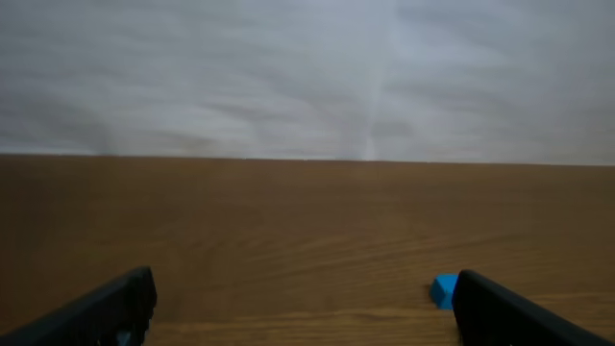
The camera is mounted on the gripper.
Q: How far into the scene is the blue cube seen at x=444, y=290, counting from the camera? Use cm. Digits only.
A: 34.9
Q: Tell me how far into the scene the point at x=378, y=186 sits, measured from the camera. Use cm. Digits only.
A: 60.3
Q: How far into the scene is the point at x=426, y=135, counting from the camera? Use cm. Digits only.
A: 69.5
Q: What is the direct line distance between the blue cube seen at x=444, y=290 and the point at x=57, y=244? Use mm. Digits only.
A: 474
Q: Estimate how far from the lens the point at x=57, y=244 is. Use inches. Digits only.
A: 15.4
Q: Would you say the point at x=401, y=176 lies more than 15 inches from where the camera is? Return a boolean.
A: true
